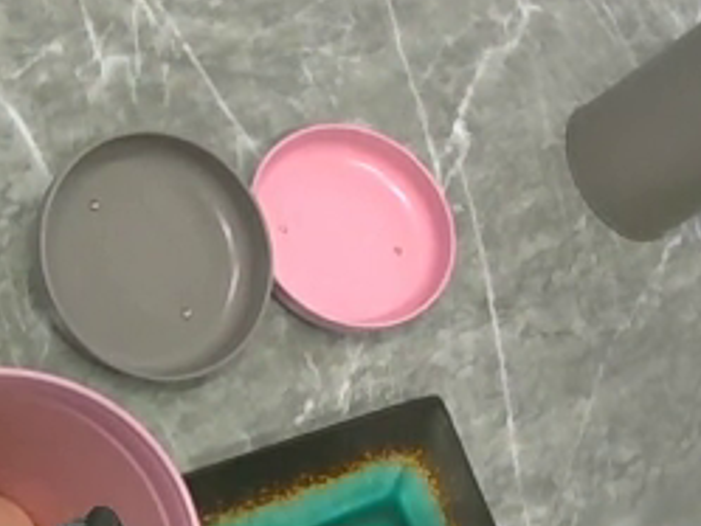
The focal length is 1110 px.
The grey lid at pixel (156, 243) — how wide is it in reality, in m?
0.105 m.

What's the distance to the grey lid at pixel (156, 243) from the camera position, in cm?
51.1 cm.

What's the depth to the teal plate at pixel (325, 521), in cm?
52.6 cm.

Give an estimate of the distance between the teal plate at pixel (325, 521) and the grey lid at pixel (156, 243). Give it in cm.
15.2 cm.

